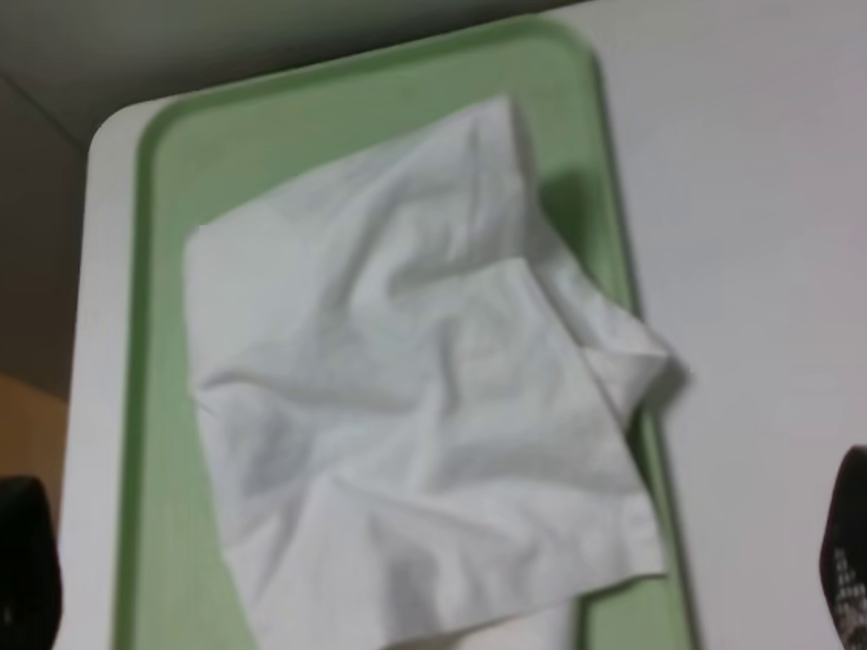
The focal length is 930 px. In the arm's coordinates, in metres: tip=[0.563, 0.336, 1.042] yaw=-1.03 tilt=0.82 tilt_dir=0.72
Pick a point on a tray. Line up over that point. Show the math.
Tray: at (287, 132)
Going straight down, the gripper lands at: (547, 646)
Error right in the image ≈ -0.128 m
Error up in the image ≈ 0.278 m
Image right, in the arm's axes = (cos(yaw), sin(yaw)) = (cos(-1.03), sin(-1.03)) = (0.515, -0.857)
Image up, in the arm's axes = (-sin(yaw), cos(yaw)) = (0.857, 0.515)
Move = error right × image right + error up × image up = -0.128 × (0.515, -0.857) + 0.278 × (0.857, 0.515) = (0.172, 0.253) m
New position = tip + move = (0.563, 0.336) + (0.172, 0.253) = (0.735, 0.589) m
Length of the move = √(0.172² + 0.253²) = 0.306 m
Lined up already (within 0.02 m)? 0.306 ≥ 0.02, so no
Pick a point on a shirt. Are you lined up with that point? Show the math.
Shirt: at (412, 393)
Going straight down, the gripper lands at: (547, 646)
Error right in the image ≈ -0.050 m
Error up in the image ≈ 0.102 m
Image right, in the arm's axes = (cos(yaw), sin(yaw)) = (cos(-1.03), sin(-1.03)) = (0.515, -0.857)
Image up, in the arm's axes = (-sin(yaw), cos(yaw)) = (0.857, 0.515)
Move = error right × image right + error up × image up = -0.050 × (0.515, -0.857) + 0.102 × (0.857, 0.515) = (0.062, 0.095) m
New position = tip + move = (0.563, 0.336) + (0.062, 0.095) = (0.625, 0.431) m
Length of the move = √(0.062² + 0.095²) = 0.113 m
Lined up (within 0.02 m)? 0.113 ≥ 0.02, so no
